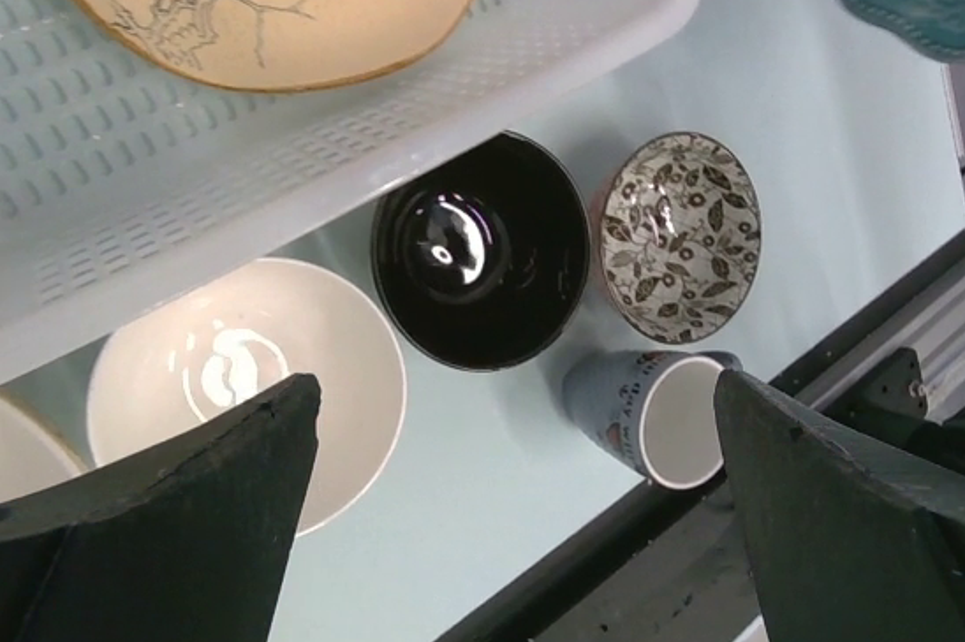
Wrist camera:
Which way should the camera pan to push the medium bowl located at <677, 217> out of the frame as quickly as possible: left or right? Left.
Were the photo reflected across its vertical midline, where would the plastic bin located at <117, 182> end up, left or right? Right.
